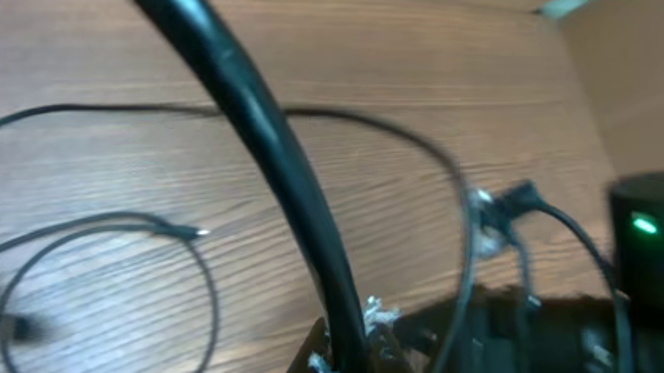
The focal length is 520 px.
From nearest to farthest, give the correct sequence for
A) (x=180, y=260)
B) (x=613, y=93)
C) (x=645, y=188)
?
(x=645, y=188) → (x=180, y=260) → (x=613, y=93)

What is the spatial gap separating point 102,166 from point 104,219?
1.72 inches

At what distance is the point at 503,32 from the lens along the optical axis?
825 millimetres

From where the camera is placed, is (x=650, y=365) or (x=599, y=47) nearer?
(x=650, y=365)

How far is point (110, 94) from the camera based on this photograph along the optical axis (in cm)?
44.8

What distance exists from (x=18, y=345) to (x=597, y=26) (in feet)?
3.02

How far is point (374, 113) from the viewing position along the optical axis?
0.61 m

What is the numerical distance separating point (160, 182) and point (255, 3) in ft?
0.77

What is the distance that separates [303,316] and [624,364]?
28.2 cm

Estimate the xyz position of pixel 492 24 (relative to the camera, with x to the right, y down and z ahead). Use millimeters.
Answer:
(261, -262, 813)

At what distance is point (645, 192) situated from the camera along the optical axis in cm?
25.8

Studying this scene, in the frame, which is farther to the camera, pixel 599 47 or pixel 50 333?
pixel 599 47

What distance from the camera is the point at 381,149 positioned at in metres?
0.60

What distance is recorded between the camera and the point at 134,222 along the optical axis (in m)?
0.43

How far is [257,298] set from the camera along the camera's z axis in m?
0.47

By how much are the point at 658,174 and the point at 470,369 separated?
0.15 meters

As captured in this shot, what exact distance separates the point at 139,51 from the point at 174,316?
0.776 ft

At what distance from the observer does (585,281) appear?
74.1 centimetres

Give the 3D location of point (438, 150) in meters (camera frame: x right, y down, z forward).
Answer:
(0.136, -0.046, 0.651)

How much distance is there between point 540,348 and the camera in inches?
11.29

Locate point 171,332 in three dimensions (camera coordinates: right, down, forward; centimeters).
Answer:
(-12.6, 11.4, 41.9)

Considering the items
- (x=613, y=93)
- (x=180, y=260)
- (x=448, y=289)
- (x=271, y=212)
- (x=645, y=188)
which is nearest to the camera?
(x=645, y=188)

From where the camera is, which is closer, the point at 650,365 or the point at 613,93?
the point at 650,365
